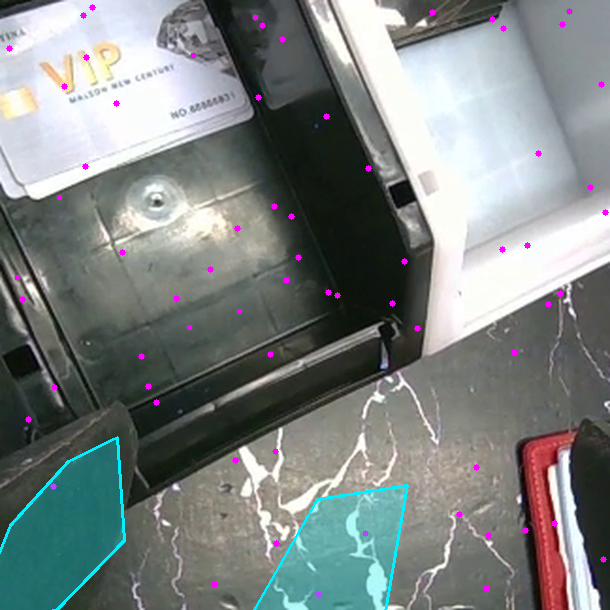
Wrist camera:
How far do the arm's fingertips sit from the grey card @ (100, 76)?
The grey card @ (100, 76) is 17.5 centimetres away.
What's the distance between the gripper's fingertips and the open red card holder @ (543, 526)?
It measures 19.1 centimetres.
